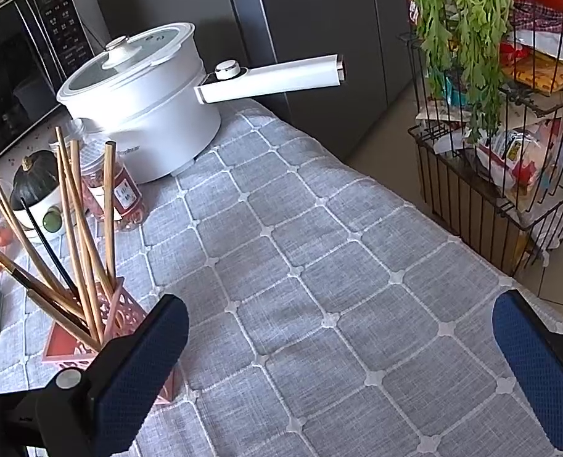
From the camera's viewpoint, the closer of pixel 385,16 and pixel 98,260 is pixel 98,260.
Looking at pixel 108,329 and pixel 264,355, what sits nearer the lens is pixel 108,329.
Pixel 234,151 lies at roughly 21.3 in from the camera.
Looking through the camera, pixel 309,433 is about 10.1 in away.
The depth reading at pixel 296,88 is 18.5 in.
